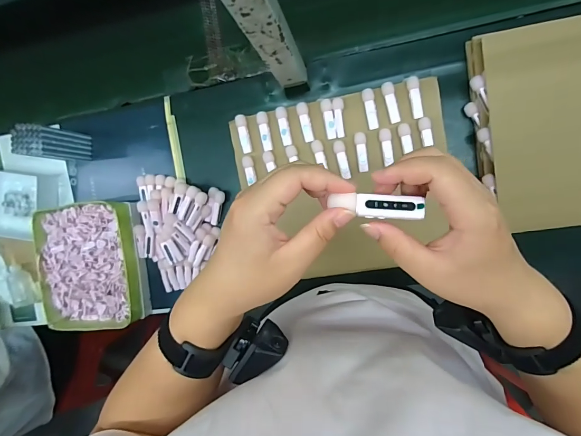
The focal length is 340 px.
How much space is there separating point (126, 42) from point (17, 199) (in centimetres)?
40.1

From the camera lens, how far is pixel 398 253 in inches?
9.08

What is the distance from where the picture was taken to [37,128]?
585 mm

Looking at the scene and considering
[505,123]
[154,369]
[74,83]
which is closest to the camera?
[154,369]

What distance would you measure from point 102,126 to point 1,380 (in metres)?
0.54

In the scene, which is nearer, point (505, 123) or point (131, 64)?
point (505, 123)

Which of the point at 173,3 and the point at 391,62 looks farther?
the point at 173,3

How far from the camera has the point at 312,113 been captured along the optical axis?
57.0cm

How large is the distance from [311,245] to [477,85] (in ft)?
1.48

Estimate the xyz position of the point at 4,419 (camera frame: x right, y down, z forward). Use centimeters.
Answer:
(-69.1, 48.9, 85.6)

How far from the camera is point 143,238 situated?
25.64 inches

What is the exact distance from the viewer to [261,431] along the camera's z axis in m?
0.22

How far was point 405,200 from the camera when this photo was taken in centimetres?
22.9

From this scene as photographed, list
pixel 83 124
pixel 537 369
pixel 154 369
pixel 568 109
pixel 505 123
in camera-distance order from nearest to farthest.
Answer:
1. pixel 537 369
2. pixel 154 369
3. pixel 568 109
4. pixel 505 123
5. pixel 83 124

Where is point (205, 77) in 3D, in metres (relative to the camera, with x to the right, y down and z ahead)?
(-0.157, -0.262, 0.646)

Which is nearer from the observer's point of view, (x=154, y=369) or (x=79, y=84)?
(x=154, y=369)

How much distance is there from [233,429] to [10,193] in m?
0.73

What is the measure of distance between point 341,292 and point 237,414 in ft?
0.67

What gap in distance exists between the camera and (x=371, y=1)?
2.295 feet

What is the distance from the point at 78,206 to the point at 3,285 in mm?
271

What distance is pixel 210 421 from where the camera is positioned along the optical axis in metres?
0.24

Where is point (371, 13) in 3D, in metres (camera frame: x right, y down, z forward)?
(0.170, -0.424, 0.709)

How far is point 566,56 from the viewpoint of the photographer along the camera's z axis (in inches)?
20.71
